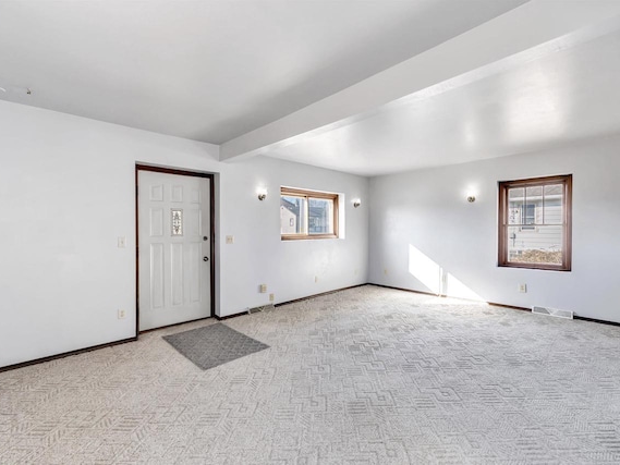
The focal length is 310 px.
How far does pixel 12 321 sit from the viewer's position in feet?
9.73

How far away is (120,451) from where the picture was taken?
73.6 inches

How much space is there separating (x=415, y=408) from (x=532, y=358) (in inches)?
65.9

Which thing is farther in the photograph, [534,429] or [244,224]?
[244,224]

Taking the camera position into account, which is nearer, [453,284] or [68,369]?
[68,369]

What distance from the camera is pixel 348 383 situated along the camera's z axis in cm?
262

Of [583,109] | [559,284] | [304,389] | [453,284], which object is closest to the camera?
[304,389]

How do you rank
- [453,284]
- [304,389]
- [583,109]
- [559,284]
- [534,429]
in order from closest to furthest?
[534,429]
[304,389]
[583,109]
[559,284]
[453,284]

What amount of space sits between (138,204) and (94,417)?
8.14ft

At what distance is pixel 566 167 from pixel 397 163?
8.01 feet

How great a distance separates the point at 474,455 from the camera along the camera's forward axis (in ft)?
5.86

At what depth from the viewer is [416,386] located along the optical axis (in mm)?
2575

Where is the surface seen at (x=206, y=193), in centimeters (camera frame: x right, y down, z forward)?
(-152, -58, 452)

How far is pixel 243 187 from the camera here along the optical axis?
474cm

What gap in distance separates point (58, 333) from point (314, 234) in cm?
403

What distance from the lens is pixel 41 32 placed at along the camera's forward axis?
1.92 meters

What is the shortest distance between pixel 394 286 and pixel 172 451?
534cm

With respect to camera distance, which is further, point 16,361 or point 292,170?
point 292,170

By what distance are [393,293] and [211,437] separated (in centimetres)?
469

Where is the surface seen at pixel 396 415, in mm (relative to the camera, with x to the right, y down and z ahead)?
(614, 1305, 2176)

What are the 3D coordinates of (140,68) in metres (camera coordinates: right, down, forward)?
(-1.28, -1.24, 2.32)

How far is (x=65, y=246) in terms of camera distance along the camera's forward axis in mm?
3249

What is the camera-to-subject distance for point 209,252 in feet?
15.0
